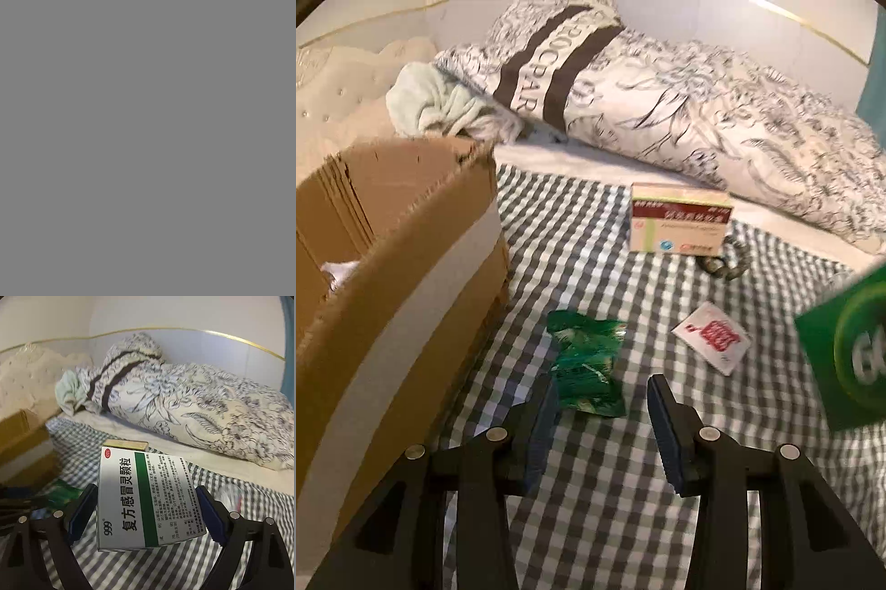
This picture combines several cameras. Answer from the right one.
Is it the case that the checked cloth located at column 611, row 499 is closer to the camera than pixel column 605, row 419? yep
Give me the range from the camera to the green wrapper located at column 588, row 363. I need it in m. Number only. 0.189
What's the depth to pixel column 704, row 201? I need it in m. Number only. 0.246
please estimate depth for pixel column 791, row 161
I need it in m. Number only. 0.324
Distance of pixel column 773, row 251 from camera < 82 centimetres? yep
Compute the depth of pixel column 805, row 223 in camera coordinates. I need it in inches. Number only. 15.9
